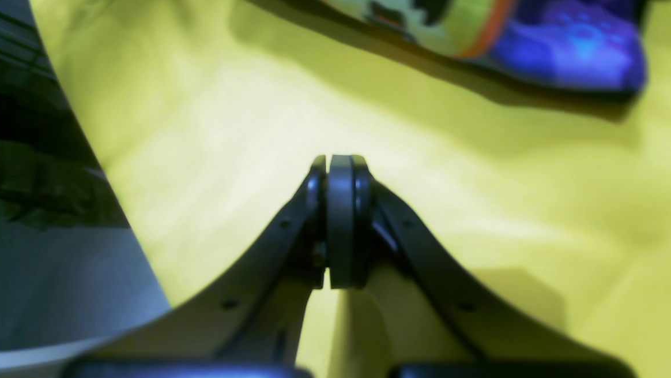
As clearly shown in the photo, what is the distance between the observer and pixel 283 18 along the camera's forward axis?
0.180m

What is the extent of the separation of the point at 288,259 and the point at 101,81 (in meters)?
0.248

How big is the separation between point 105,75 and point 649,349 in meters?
0.330

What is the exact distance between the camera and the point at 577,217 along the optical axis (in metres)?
0.109

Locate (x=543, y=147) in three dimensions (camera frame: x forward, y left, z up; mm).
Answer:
(117, -79, 16)

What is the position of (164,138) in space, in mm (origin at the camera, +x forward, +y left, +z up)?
(199, 106, 32)

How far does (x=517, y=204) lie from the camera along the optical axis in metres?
0.117

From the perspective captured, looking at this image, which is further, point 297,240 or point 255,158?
point 255,158

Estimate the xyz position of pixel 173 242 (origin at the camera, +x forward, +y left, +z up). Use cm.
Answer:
(18.1, 9.2, -3.0)

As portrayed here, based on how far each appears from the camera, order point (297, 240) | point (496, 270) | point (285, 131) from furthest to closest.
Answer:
point (285, 131) > point (496, 270) > point (297, 240)

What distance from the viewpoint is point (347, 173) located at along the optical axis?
0.310 ft

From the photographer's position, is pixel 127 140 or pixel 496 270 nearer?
pixel 496 270

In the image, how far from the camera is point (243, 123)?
17.6 centimetres

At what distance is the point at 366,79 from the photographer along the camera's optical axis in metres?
0.152

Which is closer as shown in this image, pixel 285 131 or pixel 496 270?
pixel 496 270

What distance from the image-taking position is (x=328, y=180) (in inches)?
3.71

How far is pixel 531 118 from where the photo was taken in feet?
0.396

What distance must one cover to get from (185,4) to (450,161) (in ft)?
0.678

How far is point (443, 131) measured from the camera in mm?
133

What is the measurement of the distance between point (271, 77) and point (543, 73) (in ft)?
0.422

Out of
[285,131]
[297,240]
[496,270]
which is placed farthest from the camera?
[285,131]

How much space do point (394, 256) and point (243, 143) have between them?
4.85 inches

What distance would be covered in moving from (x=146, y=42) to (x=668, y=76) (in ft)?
0.926
